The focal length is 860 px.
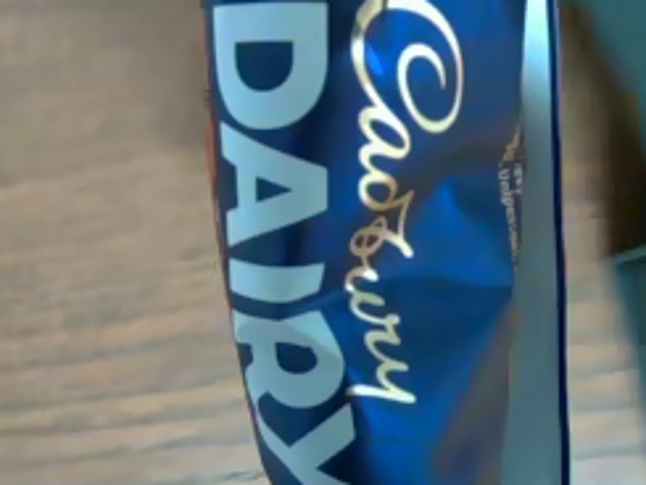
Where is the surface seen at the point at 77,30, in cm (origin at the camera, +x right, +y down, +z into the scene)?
(-7.6, -6.7, 27.4)

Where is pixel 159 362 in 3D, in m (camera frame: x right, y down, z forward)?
(-0.049, 0.036, 0.264)

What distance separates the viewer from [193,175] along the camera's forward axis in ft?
0.878

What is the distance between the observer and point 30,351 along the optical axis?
0.877 ft

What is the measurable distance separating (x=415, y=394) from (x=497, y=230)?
1.6 cm

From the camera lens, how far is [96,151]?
270mm

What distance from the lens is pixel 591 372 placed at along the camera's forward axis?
25.3cm

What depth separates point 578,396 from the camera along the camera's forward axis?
0.831 ft

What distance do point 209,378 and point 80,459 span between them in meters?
0.045

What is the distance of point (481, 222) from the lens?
70 millimetres

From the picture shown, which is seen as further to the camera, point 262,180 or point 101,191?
point 101,191

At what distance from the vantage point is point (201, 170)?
0.878ft

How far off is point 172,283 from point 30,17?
9.6 centimetres

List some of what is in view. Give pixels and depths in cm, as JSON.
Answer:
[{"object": "blue Cadbury Dairy Milk bar", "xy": [373, 204], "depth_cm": 6.5}]

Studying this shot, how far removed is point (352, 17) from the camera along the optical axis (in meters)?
0.062

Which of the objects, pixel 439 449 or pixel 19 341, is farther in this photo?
pixel 19 341

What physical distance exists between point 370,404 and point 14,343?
22.4 centimetres

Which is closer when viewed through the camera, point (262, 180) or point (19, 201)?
point (262, 180)
